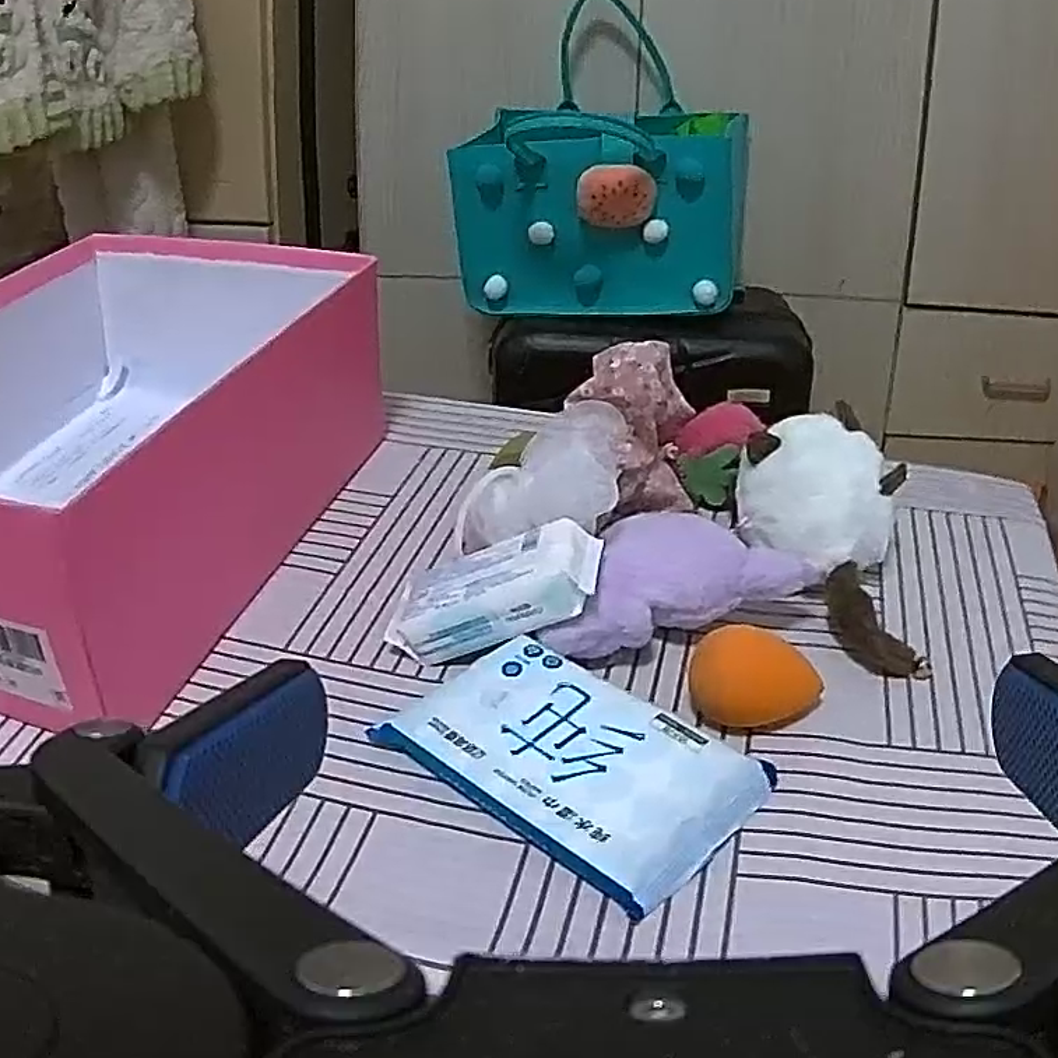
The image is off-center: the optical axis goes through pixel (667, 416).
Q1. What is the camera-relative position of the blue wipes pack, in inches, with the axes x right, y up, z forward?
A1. (-0.7, -4.6, 13.3)

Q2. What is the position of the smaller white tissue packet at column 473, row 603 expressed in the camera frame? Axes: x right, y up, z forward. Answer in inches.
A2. (-2.8, -2.6, 15.5)

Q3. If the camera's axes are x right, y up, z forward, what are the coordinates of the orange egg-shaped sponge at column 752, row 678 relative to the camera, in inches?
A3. (1.4, -3.6, 14.7)

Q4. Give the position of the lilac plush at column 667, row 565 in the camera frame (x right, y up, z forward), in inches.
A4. (0.2, -2.1, 16.6)

